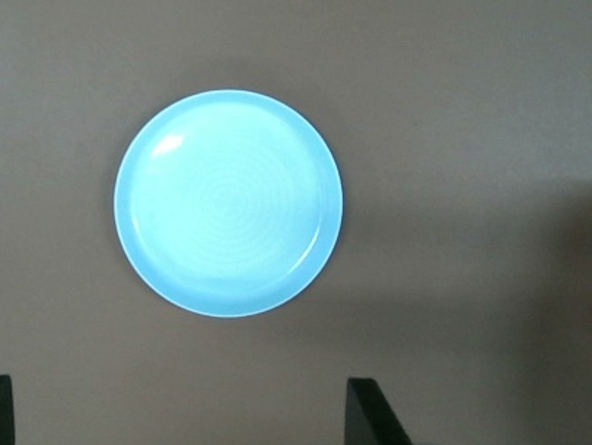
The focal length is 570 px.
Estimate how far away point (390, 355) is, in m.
0.48
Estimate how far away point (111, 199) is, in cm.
47.9
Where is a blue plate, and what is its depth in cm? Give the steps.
Location: (226, 202)
Edge pixels: (114, 203), (343, 203)
Apparent span = 343 - 114 = 229 px
Physical span: about 18.6 cm
Distance = focal length * physical span / apparent span = 570 * 18.6 / 229 = 46.3 cm
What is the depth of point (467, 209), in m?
0.47
